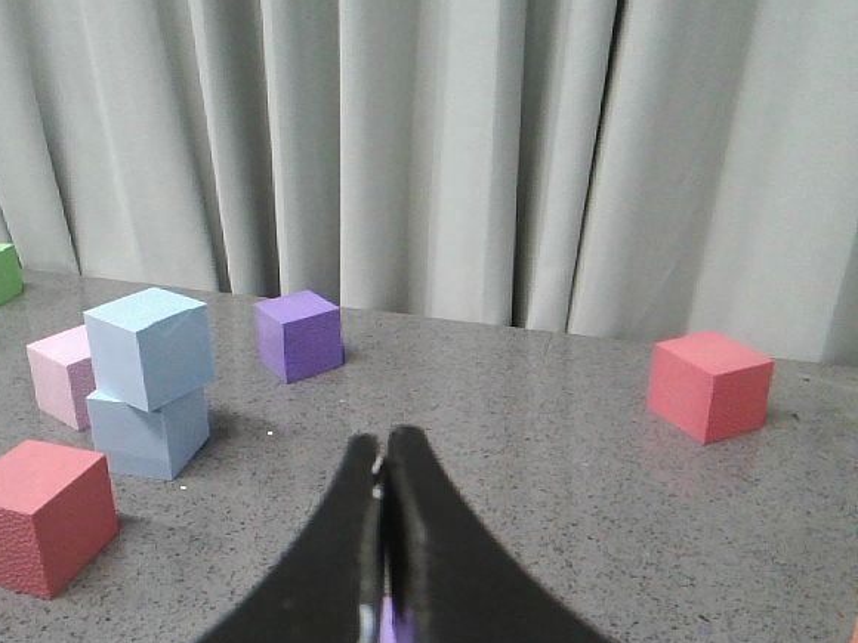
Compared with the purple cube seen at (298,325), is the red cube seen at (34,515) farther from the camera or closer to it? closer
Is the purple cube seen at (298,325) narrow enough to go between the gripper's fingers at their full opening of 48 millimeters? Write 1 for yes and 0 for no. 0
Is the blue block seen at (150,337) narrow enough to be grasped by fingers that can open only to 100 millimeters? Write 1 for yes and 0 for no. 1
In the wrist camera image, does the purple cube seen at (298,325) need to be moved right or left to be at the red cube seen at (34,515)? left
Does the blue block seen at (150,337) appear to the left or to the right of the purple cube seen at (298,325) in the frame? left
The purple cube seen at (298,325) won't move. To reach it, does the red cube seen at (34,515) go up or down in the image? up
Which direction in the image, down or up, should the red cube seen at (34,515) be moved toward the blue block seen at (150,337)? up
